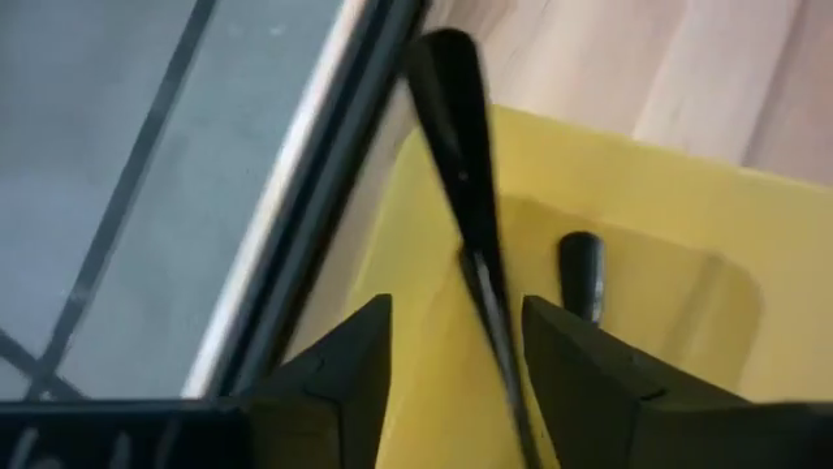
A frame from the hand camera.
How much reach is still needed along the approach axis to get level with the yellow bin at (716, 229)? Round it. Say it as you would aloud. Four centimetres
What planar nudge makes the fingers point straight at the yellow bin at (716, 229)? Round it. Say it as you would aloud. Right nine centimetres / up one centimetre
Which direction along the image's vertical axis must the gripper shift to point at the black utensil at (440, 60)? Up
